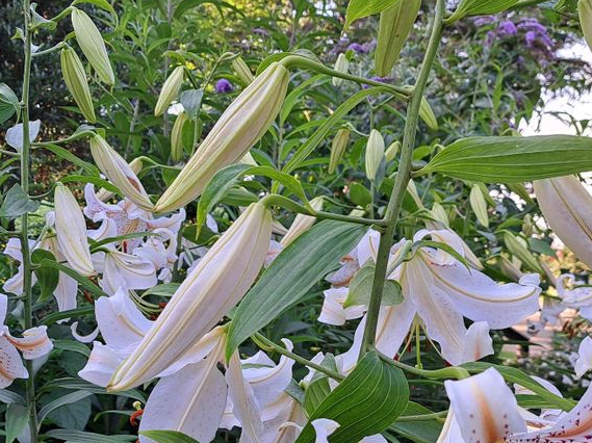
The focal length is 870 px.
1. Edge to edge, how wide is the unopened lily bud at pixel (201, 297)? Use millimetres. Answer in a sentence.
My estimate is 30 millimeters.
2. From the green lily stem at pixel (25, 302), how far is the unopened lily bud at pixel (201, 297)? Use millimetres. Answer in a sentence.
It's about 471 millimeters.
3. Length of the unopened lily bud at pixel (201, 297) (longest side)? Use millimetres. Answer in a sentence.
I'd guess 130 millimeters.
